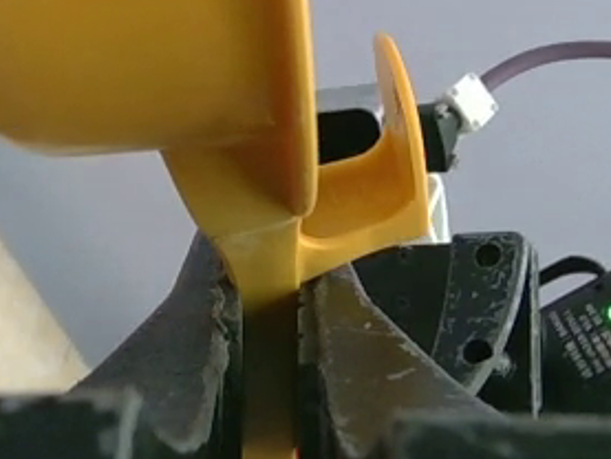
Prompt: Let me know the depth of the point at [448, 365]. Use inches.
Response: It's 9.3 inches away.

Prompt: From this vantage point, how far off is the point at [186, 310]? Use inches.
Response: About 4.1 inches.

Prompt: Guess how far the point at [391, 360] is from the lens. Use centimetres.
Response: I'd estimate 8.9 centimetres.

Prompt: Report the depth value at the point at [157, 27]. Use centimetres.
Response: Approximately 8.0 centimetres.

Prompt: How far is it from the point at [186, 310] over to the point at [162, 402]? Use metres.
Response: Close to 0.028 metres.

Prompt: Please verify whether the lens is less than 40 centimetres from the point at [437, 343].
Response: Yep

